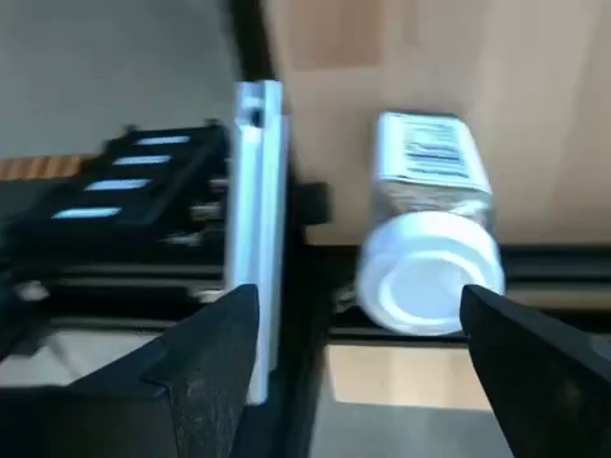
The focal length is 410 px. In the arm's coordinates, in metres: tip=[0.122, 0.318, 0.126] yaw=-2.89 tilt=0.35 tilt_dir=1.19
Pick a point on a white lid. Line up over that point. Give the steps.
White lid: pixel (430, 255)
Where the gripper would land: (385, 185)
Offset right in the picture ~ 0.018 m
Offset up in the picture ~ -0.005 m
Picture right, in the arm's axes = (cos(yaw), sin(yaw)) = (cos(-2.89), sin(-2.89)) = (-0.969, -0.249)
Picture up, in the arm's axes = (-sin(yaw), cos(yaw)) = (0.249, -0.969)
Move = offset right * picture right + offset up * picture up = 0.018 * (-0.969, -0.249) + (-0.005) * (0.249, -0.969) = (-0.019, 0.000) m
New position = tip + move = (0.122, 0.318) + (-0.019, 0.000) = (0.103, 0.318) m
Length of the move = sqrt((-0.019)**2 + 0.000**2) = 0.019 m
Lined up to begin with (within 0.02 m)? 0.019 < 0.02, so yes
